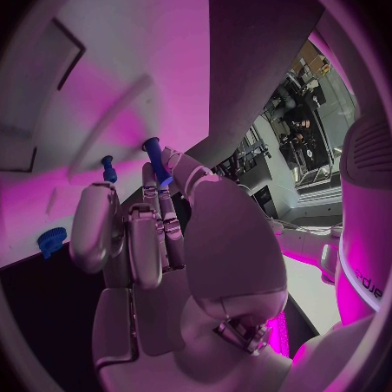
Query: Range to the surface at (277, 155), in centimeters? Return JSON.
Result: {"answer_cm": 256}
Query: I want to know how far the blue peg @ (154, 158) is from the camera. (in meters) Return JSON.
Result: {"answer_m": 0.12}
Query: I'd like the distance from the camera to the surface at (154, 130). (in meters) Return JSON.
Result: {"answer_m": 0.11}
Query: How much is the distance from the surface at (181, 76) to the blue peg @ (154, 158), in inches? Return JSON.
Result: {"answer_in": 3}
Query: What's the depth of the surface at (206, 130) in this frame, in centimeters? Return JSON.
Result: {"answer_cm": 20}
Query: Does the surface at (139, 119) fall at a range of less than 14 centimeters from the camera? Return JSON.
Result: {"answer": true}
